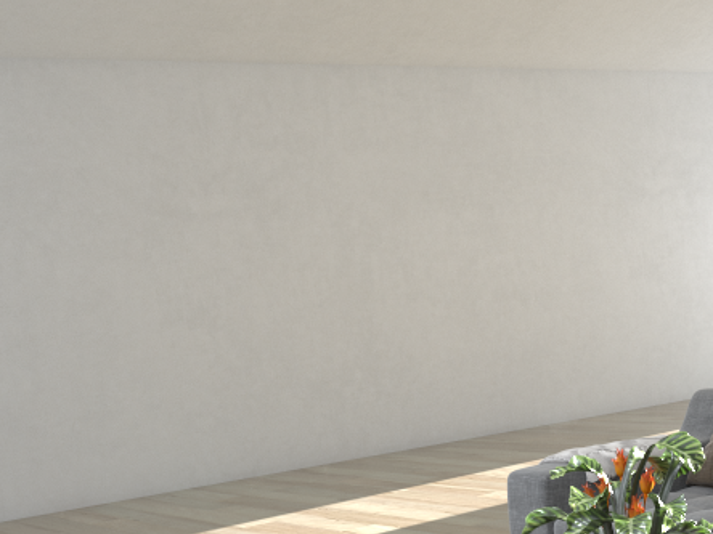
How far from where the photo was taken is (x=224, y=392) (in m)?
9.57

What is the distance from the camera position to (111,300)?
30.3 ft

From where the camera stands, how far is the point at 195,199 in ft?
31.3

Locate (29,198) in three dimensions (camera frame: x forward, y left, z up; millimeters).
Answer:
(9015, 1955, 417)

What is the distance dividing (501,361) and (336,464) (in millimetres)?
1635

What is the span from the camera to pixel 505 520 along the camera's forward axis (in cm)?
671

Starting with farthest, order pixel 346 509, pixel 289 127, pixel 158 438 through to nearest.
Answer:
pixel 289 127
pixel 158 438
pixel 346 509

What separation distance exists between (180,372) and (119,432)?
0.54m

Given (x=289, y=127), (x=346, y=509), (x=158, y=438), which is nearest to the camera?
(x=346, y=509)

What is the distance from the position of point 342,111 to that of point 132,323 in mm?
2142

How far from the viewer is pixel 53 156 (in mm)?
9105

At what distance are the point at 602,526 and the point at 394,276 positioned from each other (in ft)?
25.3

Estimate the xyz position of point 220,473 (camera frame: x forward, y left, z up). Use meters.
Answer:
(9.51, 0.87, -1.35)

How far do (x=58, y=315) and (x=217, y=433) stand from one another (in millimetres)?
1292

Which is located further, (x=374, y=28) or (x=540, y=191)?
(x=540, y=191)

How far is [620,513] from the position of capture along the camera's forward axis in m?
2.62

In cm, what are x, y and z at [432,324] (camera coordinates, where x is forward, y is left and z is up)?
(1042, -56, -42)

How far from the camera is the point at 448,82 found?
34.9 ft

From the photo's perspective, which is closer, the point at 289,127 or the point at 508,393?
the point at 289,127

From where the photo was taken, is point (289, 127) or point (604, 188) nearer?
point (289, 127)

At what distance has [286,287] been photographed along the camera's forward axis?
985cm

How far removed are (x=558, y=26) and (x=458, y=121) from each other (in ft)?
3.35

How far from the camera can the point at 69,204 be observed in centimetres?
913
